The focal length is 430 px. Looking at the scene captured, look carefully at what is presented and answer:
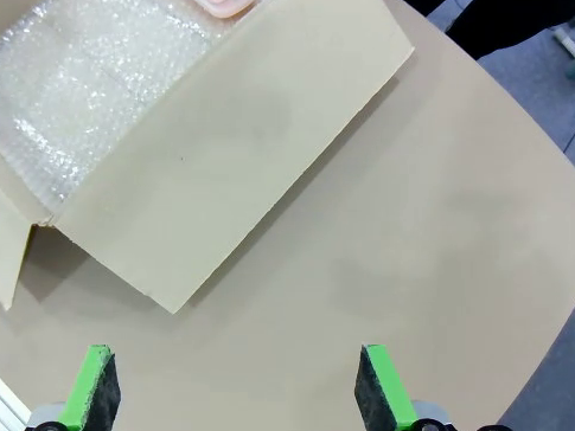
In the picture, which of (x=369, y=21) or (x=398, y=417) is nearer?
(x=398, y=417)

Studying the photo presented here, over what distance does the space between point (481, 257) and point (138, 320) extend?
0.343 metres

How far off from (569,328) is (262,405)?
1459mm

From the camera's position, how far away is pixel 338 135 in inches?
16.13

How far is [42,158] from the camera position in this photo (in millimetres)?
364

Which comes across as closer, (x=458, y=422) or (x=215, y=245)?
(x=215, y=245)

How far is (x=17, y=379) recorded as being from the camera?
1.154 ft

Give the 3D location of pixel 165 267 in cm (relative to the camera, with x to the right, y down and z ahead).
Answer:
(-9.8, 4.1, 33.3)

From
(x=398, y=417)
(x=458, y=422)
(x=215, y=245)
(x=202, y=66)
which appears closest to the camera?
(x=398, y=417)

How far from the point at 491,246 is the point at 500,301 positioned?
5.8 centimetres

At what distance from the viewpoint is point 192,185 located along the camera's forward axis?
32.7cm

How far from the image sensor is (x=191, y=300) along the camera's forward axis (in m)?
0.378

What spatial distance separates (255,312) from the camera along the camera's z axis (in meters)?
0.381

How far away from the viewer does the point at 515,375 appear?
39.2cm

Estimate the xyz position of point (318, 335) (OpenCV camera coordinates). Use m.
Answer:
(0.029, 0.110, 0.383)

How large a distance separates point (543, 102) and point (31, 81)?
5.449ft

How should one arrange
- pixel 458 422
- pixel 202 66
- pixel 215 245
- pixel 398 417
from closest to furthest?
pixel 398 417
pixel 202 66
pixel 215 245
pixel 458 422

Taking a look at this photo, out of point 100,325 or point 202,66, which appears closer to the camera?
point 202,66

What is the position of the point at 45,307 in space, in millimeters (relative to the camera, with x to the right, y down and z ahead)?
(-236, 87, 365)

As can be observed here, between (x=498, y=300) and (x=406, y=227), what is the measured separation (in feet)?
0.420

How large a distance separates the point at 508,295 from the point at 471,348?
2.72 inches

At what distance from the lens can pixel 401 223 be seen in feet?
1.323

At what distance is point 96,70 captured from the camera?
1.276ft
